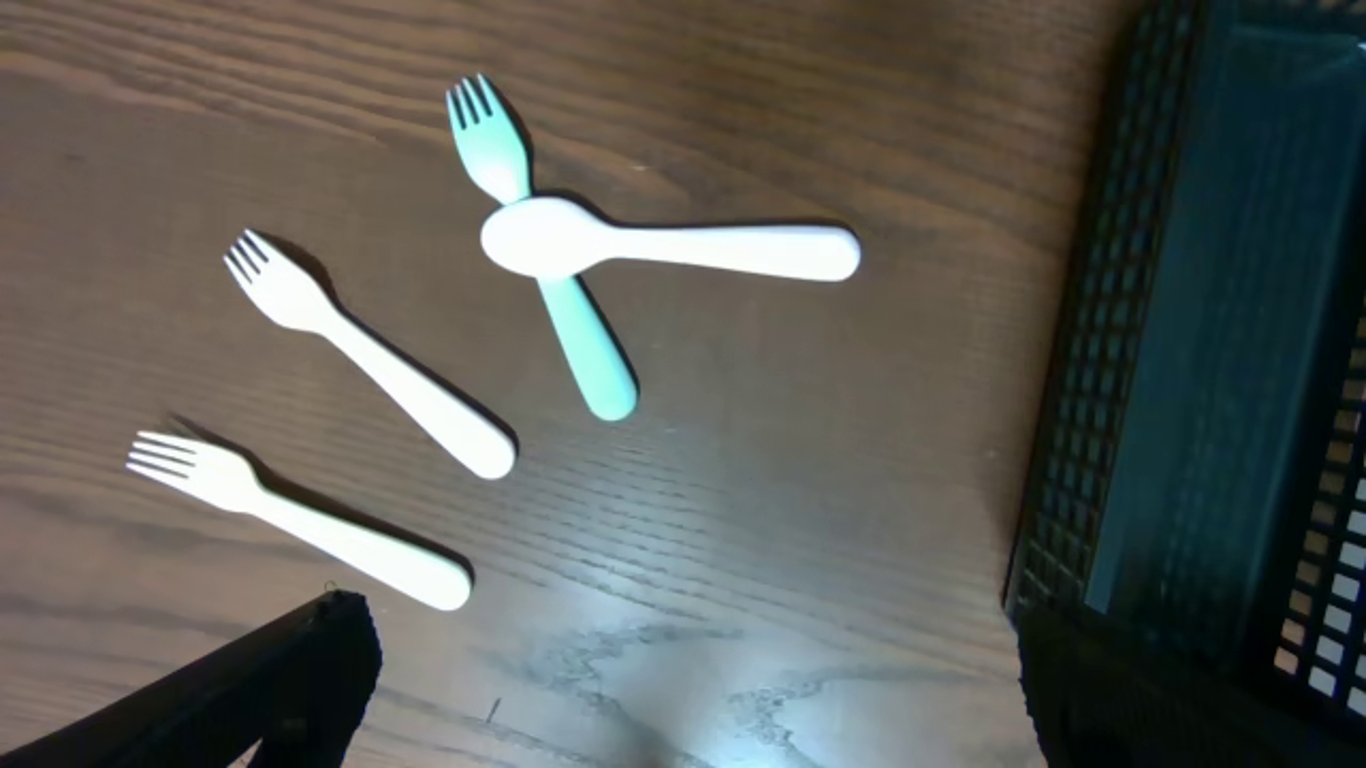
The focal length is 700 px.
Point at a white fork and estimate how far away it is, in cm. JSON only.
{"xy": [287, 295], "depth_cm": 30.5}
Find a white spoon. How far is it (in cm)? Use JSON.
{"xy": [547, 237], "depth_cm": 29.3}
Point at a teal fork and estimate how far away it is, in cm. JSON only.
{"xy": [491, 148], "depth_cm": 29.1}
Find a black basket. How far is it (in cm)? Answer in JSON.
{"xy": [1192, 519], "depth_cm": 28.7}
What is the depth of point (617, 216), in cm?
29.8
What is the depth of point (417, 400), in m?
0.307
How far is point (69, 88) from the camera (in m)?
0.306
